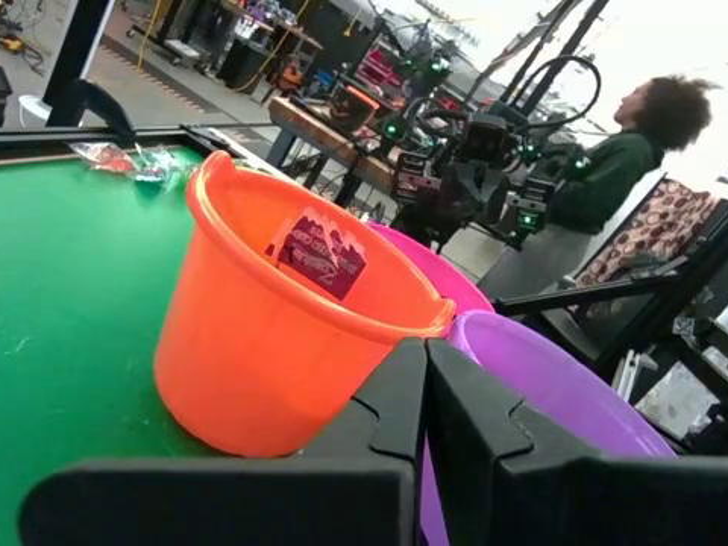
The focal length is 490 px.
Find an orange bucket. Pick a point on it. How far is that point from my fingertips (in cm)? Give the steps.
Where the fingertips would meet: at (429, 363), depth ~ 11.0 cm
Orange bucket: at (301, 296), depth ~ 21.8 cm
Forward = object depth - fingertip depth = 21.8 - 11.0 = 10.8 cm
Right of the fingertips ~ -4.7 cm
Down from the fingertips ~ -1.1 cm
Straight-line distance = sqrt(forward**2 + right**2 + down**2) = sqrt(10.8**2 + (-4.7)**2 + (-1.1)**2) = 11.8 cm
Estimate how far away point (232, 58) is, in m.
5.069
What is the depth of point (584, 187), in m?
1.727
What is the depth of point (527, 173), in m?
0.605
